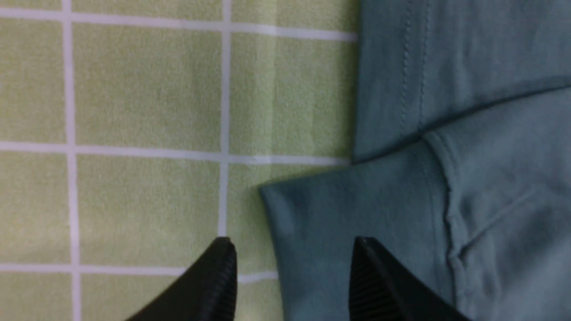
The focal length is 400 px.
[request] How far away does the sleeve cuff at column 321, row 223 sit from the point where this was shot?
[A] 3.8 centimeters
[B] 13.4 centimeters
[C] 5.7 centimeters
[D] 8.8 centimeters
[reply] [B] 13.4 centimeters
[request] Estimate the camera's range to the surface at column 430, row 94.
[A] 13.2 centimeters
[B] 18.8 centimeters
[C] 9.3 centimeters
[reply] [A] 13.2 centimeters
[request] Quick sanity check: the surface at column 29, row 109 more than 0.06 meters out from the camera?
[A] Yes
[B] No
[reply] [A] Yes
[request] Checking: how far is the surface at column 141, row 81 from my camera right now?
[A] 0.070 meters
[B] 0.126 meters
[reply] [B] 0.126 meters
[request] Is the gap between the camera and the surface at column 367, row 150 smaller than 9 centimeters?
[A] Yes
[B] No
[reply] [B] No
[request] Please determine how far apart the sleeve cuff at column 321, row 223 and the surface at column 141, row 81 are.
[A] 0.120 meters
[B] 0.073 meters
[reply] [B] 0.073 meters
